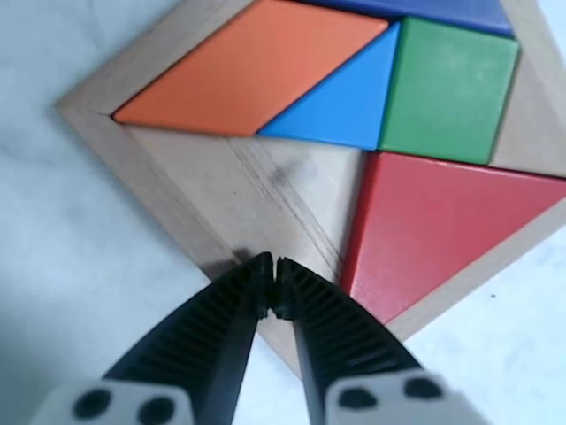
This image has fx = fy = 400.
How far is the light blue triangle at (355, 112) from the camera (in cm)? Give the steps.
True size ≈ 2.4 cm
Edges: (327, 77), (377, 140)
Size in pixels = √((377 - 327)² + (140 - 77)²) = 80 px
Depth = focal length · true size / size in pixels = 400 · 2.4 / 80 = 12.0 cm
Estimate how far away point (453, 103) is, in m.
0.123
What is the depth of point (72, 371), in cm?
12.6
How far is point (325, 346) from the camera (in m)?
0.088
